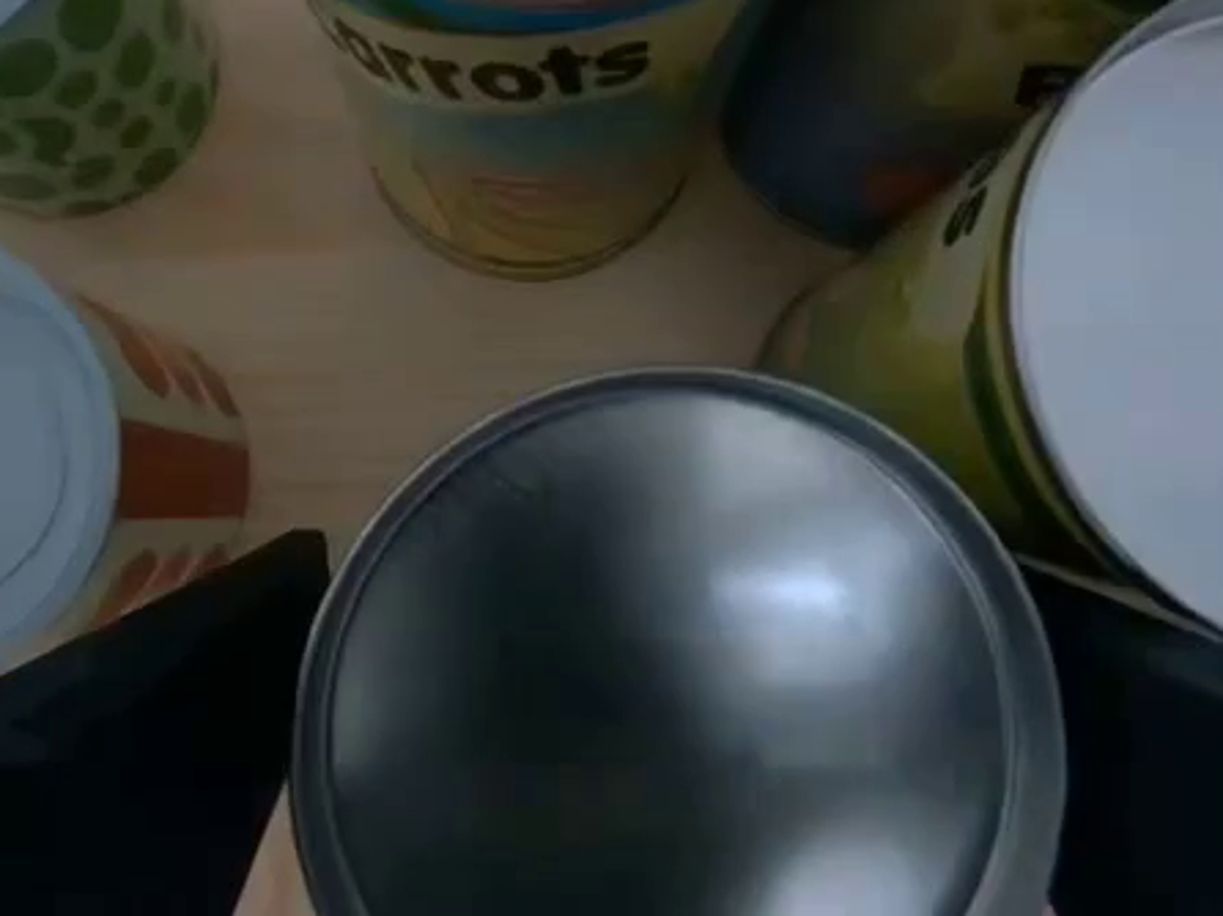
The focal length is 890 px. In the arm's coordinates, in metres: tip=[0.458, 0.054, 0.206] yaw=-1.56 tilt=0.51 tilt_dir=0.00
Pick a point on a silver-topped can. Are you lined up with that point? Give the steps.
Silver-topped can: pixel (673, 670)
Going straight down, the gripper lands at: (647, 585)
Error right in the picture ≈ 0.000 m
Error up in the picture ≈ -0.008 m
Picture right, in the arm's axes = (cos(yaw), sin(yaw)) = (cos(-1.56), sin(-1.56)) = (0.011, -1.000)
Picture up, in the arm's axes = (-sin(yaw), cos(yaw)) = (1.000, 0.011)
Move = error right * picture right + error up * picture up = 0.000 * (0.011, -1.000) + (-0.008) * (1.000, 0.011) = (-0.008, 0.000) m
Target = tip + move = (0.458, 0.054) + (-0.008, 0.000) = (0.450, 0.054) m
Length of the move = sqrt((-0.008)^2 + 0.000^2) = 0.008 m
Lined up (within 0.02 m)? 0.008 < 0.02, so yes
